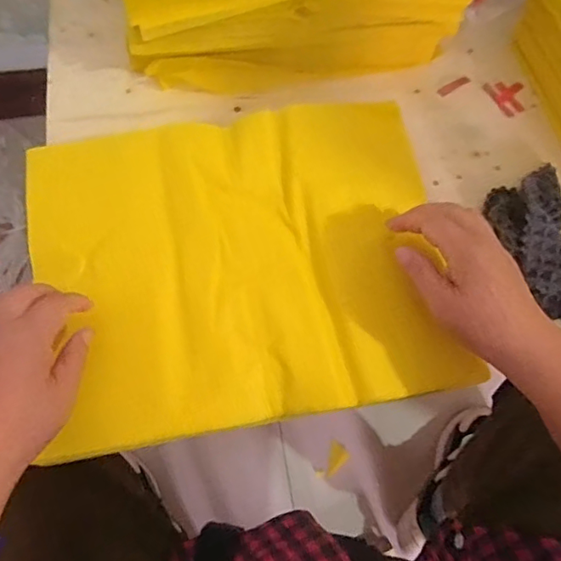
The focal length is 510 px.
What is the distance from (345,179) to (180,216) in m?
0.149

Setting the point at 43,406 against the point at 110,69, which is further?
the point at 110,69

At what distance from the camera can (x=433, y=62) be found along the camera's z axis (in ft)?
2.065

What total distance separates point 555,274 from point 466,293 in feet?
0.630

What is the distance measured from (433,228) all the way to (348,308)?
0.299 feet

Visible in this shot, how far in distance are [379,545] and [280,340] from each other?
546mm

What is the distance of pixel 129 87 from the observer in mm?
580

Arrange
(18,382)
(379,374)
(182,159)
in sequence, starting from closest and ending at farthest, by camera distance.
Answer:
(18,382)
(379,374)
(182,159)

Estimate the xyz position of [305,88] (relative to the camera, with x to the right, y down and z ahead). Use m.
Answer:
(0.029, -0.234, 0.614)

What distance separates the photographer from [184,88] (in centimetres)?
58.3

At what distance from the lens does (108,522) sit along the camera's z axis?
1.395ft

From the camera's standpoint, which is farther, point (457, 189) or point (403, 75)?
point (403, 75)

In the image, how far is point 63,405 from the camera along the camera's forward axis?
12.66 inches

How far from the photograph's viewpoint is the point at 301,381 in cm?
39.7

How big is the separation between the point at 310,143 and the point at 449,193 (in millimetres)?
176

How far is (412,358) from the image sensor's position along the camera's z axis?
1.319ft

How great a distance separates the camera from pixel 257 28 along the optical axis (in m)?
0.543

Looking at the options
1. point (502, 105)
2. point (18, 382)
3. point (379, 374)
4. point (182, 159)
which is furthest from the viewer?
point (502, 105)

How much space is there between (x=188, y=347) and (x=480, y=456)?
337 millimetres

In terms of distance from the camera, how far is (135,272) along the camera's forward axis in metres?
0.413

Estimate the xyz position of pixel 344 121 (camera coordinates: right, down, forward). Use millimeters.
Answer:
(59, -151, 480)

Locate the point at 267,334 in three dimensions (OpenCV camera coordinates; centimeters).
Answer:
(-1.2, 4.2, 40.6)
